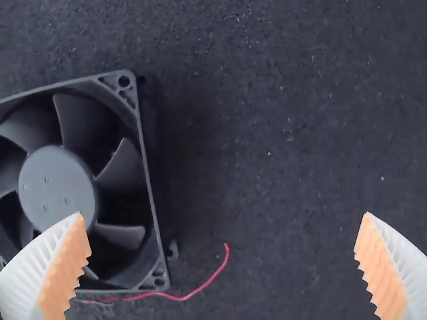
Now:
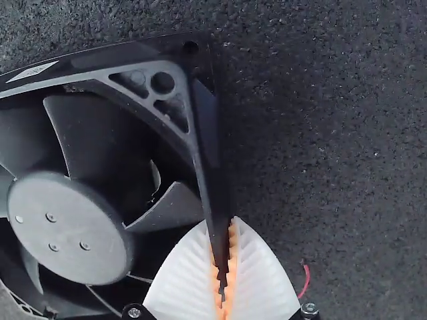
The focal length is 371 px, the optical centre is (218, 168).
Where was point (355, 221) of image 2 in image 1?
[267, 209]
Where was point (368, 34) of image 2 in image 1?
[248, 74]
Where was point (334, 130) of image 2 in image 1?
[237, 139]
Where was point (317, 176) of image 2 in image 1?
[231, 175]
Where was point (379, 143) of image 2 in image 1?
[270, 145]
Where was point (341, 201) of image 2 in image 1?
[252, 193]
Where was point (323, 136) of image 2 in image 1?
[230, 145]
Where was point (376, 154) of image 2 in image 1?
[270, 154]
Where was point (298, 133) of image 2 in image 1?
[212, 145]
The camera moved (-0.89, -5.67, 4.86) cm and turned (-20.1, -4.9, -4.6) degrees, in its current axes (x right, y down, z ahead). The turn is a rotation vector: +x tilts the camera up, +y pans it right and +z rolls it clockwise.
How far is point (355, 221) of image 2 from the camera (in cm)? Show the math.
Same point in image 1: (267, 209)
Lens distortion: too large to triangulate
Estimated depth ≈ 11.9 cm
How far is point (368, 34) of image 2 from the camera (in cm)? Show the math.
Same point in image 1: (248, 74)
Lens distortion: too large to triangulate
Estimated depth ≈ 8.7 cm
